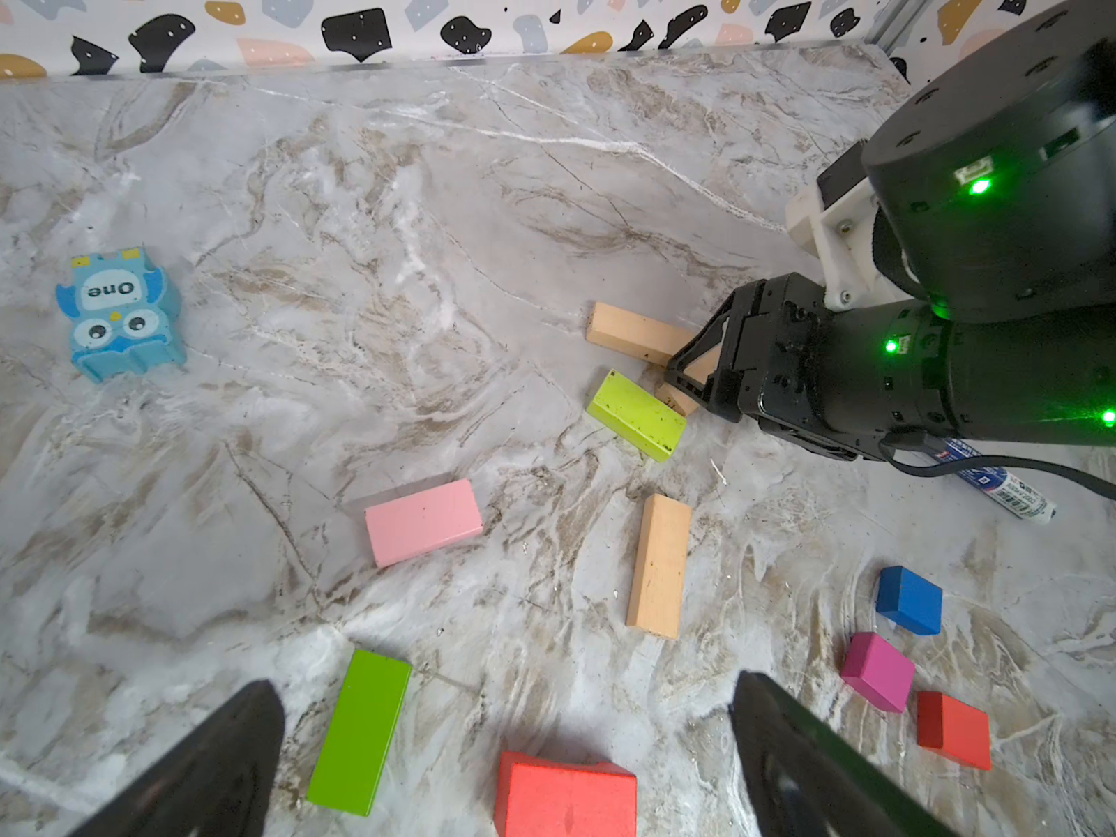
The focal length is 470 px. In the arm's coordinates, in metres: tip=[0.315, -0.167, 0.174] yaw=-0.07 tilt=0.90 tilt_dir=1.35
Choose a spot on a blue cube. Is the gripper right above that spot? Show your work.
Blue cube: pixel (909, 600)
Where the gripper would land: (447, 687)
Gap right in the picture ≈ 0.285 m
Gap up in the picture ≈ 0.042 m
Picture right, in the arm's axes = (cos(yaw), sin(yaw)) = (cos(-0.07), sin(-0.07)) = (0.998, -0.070)
Picture up, in the arm's axes = (-sin(yaw), cos(yaw)) = (0.070, 0.998)
Move = gap right × picture right + gap up × picture up = 0.285 × (0.998, -0.070) + 0.042 × (0.070, 0.998) = (0.287, 0.022) m
Goal = tip + move = (0.315, -0.167) + (0.287, 0.022) = (0.602, -0.145) m
Distance to move = √(0.287² + 0.022²) = 0.288 m
Lined up (within 0.02 m)? 0.288 ≥ 0.02, so no
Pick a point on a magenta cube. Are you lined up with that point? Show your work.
Magenta cube: pixel (877, 671)
Where the gripper would land: (447, 687)
Gap right in the picture ≈ 0.248 m
Gap up in the picture ≈ 0.004 m
Picture right, in the arm's axes = (cos(yaw), sin(yaw)) = (cos(-0.07), sin(-0.07)) = (0.998, -0.070)
Picture up, in the arm's axes = (-sin(yaw), cos(yaw)) = (0.070, 0.998)
Move = gap right × picture right + gap up × picture up = 0.248 × (0.998, -0.070) + 0.004 × (0.070, 0.998) = (0.248, -0.013) m
Goal = tip + move = (0.315, -0.167) + (0.248, -0.013) = (0.563, -0.180) m
Distance to move = √(0.248² + (-0.013)²) = 0.248 m
Lined up (within 0.02 m)? 0.248 ≥ 0.02, so no
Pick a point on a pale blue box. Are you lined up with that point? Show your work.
Pale blue box: pixel (121, 316)
Where the gripper would land: (447, 687)
Gap right in the picture ≈ -0.191 m
Gap up in the picture ≈ 0.179 m
Picture right, in the arm's axes = (cos(yaw), sin(yaw)) = (cos(-0.07), sin(-0.07)) = (0.998, -0.070)
Picture up, in the arm's axes = (-sin(yaw), cos(yaw)) = (0.070, 0.998)
Move = gap right × picture right + gap up × picture up = -0.191 × (0.998, -0.070) + 0.179 × (0.070, 0.998) = (-0.178, 0.192) m
Goal = tip + move = (0.315, -0.167) + (-0.178, 0.192) = (0.137, 0.025) m
Distance to move = √((-0.178)² + 0.192²) = 0.262 m
Lined up (within 0.02 m)? 0.262 ≥ 0.02, so no
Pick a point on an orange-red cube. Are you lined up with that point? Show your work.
Orange-red cube: pixel (953, 729)
Where the gripper would land: (447, 687)
Gap right in the picture ≈ 0.290 m
Gap up in the picture ≈ -0.025 m
Picture right, in the arm's axes = (cos(yaw), sin(yaw)) = (cos(-0.07), sin(-0.07)) = (0.998, -0.070)
Picture up, in the arm's axes = (-sin(yaw), cos(yaw)) = (0.070, 0.998)
Move = gap right × picture right + gap up × picture up = 0.290 × (0.998, -0.070) + (-0.025) × (0.070, 0.998) = (0.288, -0.045) m
Goal = tip + move = (0.315, -0.167) + (0.288, -0.045) = (0.603, -0.212) m
Distance to move = √(0.288² + (-0.045)²) = 0.291 m
Lined up (within 0.02 m)? 0.291 ≥ 0.02, so no
